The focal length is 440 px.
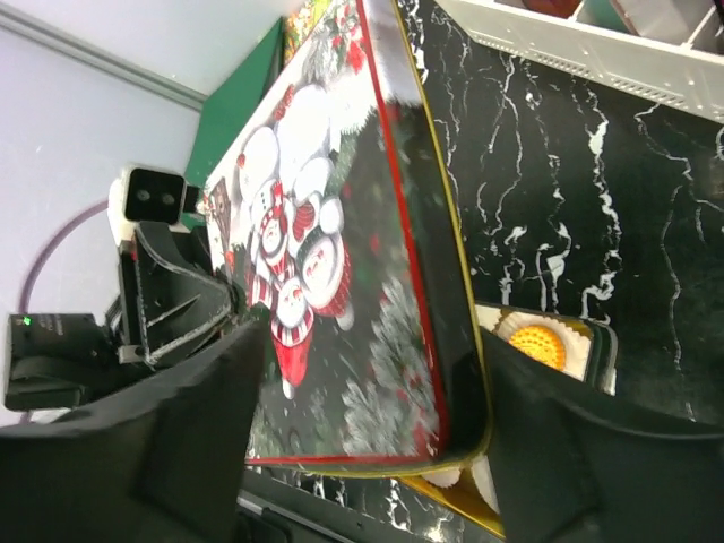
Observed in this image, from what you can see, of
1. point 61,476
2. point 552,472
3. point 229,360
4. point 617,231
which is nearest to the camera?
point 61,476

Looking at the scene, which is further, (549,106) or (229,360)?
(549,106)

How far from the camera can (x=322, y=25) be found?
0.558 ft

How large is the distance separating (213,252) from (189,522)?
0.196 meters

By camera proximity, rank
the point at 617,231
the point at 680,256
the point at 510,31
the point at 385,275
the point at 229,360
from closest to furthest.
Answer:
the point at 229,360 < the point at 385,275 < the point at 680,256 < the point at 617,231 < the point at 510,31

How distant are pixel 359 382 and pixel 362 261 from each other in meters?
0.040

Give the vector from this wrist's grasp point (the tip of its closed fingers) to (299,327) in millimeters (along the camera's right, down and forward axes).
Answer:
(-26, 2, 32)

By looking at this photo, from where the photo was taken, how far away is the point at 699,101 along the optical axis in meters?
0.298

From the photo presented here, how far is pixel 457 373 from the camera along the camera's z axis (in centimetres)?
11.9

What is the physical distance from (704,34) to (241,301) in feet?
0.982

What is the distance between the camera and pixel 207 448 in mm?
98

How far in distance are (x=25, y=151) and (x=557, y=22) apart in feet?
2.633

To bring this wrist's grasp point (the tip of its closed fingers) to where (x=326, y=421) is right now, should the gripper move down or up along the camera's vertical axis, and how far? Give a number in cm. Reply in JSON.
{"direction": "down", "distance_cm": 3.4}

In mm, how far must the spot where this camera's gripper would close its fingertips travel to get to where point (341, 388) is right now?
22

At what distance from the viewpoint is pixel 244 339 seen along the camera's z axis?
127mm

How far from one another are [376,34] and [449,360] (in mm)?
107

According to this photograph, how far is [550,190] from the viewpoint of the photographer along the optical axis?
0.388m

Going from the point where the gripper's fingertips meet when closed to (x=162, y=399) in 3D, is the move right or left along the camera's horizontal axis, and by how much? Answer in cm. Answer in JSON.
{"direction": "left", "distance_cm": 3.7}

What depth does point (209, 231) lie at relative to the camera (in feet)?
0.882

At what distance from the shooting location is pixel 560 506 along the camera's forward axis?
76mm

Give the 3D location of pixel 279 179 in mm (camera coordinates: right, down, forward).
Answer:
(-39, -43, 198)

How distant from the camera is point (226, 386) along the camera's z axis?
0.110 meters

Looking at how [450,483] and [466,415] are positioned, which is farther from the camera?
[450,483]

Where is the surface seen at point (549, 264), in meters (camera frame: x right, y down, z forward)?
(0.157, -0.010, 0.379)

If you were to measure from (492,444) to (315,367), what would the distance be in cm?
7.6

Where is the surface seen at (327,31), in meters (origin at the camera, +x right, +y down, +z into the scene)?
(-0.015, -0.093, 0.166)

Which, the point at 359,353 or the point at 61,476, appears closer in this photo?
the point at 61,476
